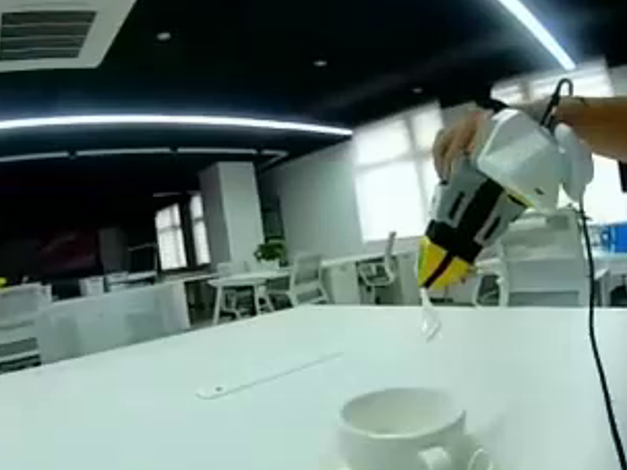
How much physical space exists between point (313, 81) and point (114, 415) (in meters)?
3.934

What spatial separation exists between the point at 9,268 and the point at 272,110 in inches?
141.11

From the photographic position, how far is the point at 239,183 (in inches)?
231.21

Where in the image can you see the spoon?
(429,313)

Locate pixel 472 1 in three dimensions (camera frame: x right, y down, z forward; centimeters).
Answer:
(124.0, -176.8, 279.6)

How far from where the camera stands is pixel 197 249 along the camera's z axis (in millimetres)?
5719

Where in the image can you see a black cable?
(605,388)

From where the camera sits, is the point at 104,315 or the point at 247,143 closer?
the point at 104,315

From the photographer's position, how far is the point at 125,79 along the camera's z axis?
10.489ft

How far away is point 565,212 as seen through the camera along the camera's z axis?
177.8 cm

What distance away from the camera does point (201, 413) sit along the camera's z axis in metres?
0.545

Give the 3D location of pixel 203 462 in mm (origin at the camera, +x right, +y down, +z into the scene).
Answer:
(-107, 231, 390)

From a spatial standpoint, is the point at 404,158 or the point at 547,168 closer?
the point at 547,168

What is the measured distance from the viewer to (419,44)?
11.500ft

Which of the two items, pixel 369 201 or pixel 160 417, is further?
pixel 369 201

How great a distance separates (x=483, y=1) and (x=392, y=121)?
8.507 ft

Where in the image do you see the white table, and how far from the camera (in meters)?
(75, 439), 0.457 meters

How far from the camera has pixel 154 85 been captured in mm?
3456

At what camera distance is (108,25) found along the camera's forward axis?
2.216 m

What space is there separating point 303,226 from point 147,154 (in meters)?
2.396

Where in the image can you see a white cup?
(400, 431)
